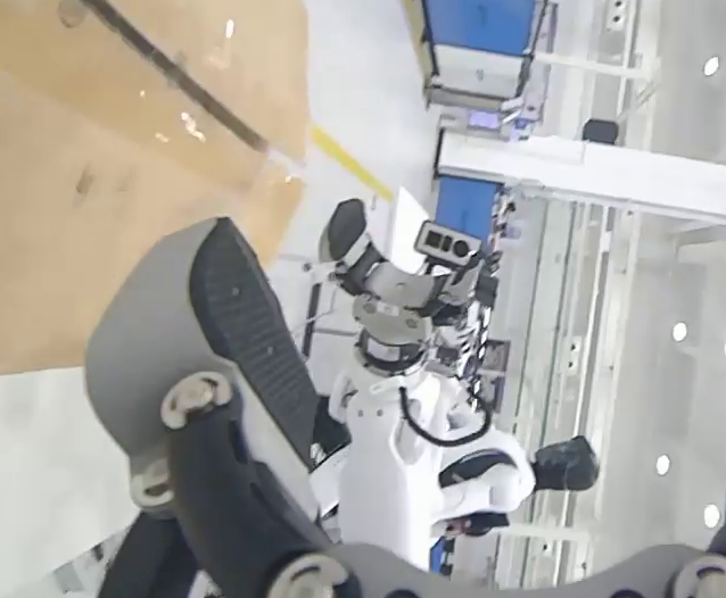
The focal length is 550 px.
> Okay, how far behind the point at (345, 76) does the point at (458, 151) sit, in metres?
Taking the point at (345, 76) as the reference, the point at (458, 151) is farther away by 4.10 m.
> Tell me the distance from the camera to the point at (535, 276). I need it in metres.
Looking through the camera, the point at (535, 276) is about 8.92 m away.
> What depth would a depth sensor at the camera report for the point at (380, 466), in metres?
From the viewpoint of this photo, the point at (380, 466) is 0.56 m away.
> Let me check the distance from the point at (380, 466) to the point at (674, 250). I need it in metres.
The actual distance between the point at (380, 466) and the point at (674, 250) is close to 9.88 m.
